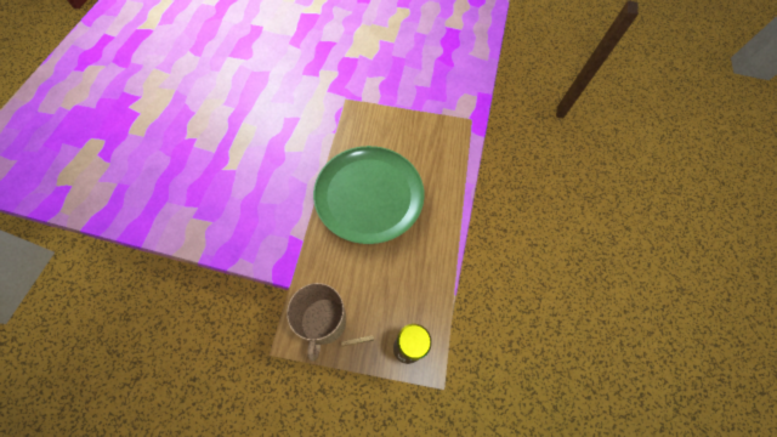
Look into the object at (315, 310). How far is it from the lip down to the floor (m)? 0.109
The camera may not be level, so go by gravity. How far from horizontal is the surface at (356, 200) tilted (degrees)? 0
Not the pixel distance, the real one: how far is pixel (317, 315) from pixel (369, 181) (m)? 0.306
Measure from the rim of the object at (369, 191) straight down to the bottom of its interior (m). 0.014
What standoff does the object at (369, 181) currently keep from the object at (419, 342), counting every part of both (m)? 0.181
